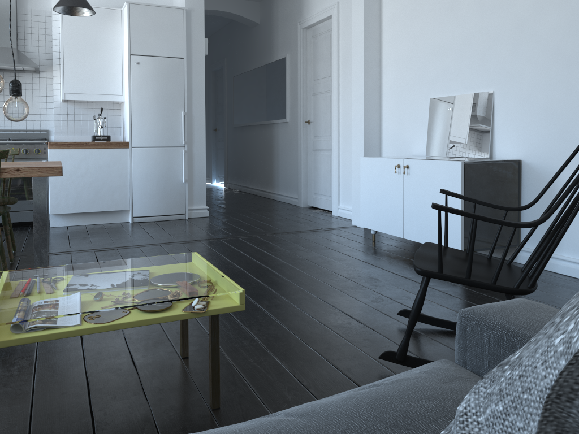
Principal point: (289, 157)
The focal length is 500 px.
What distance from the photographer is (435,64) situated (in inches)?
168

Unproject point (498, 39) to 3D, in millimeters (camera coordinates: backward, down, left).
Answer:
(-3670, -869, -1540)

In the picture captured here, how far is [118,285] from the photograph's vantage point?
6453mm

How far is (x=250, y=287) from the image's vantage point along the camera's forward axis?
2949 millimetres

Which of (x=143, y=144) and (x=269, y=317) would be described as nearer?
(x=269, y=317)

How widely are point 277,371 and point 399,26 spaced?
367 centimetres

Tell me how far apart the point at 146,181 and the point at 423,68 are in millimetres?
3102

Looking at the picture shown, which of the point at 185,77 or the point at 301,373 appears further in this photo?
the point at 185,77

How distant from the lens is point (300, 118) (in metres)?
6.60

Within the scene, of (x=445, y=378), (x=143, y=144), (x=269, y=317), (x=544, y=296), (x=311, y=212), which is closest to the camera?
(x=445, y=378)

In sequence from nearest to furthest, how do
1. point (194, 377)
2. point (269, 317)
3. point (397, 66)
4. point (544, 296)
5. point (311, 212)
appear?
point (194, 377)
point (269, 317)
point (544, 296)
point (397, 66)
point (311, 212)

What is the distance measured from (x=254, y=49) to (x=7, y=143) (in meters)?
4.20

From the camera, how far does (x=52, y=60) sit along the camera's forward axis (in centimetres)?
577

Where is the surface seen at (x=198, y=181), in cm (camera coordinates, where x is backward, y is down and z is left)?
(-575, 28, 105)

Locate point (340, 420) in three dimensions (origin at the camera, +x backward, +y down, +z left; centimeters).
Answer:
(-86, 46, -9)

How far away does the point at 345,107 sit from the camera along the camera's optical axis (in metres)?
5.62

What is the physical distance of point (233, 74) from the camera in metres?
9.15

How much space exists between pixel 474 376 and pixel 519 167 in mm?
4561

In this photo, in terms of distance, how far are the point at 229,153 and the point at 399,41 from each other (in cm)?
526

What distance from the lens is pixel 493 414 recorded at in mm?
459

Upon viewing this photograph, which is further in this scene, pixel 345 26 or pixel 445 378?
pixel 345 26

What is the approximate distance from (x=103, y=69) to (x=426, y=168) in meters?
3.76

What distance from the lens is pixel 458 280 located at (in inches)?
71.1
